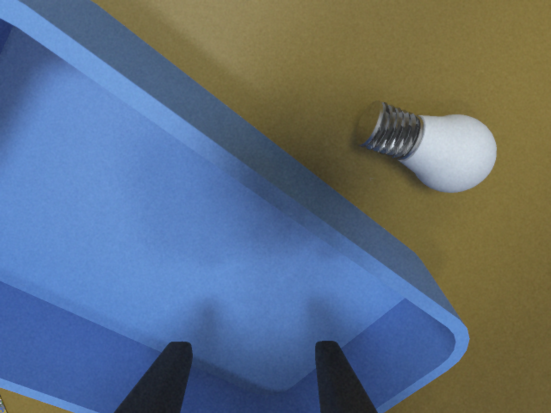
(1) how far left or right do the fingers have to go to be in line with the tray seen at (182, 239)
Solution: left 3.3 centimeters
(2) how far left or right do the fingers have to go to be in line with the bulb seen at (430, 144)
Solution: right 5.9 centimeters
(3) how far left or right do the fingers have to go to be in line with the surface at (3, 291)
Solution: left 11.2 centimeters
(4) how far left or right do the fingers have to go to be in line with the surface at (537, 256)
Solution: right 13.7 centimeters
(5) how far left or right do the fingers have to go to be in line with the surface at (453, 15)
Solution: right 6.8 centimeters
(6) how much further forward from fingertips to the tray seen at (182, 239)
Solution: 4.2 centimeters
